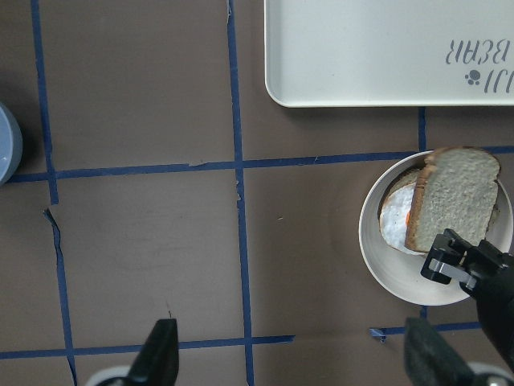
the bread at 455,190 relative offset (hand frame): 8.8 inches to the right / 1.1 inches up / 11.7 inches forward
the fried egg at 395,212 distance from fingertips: 13.7 inches
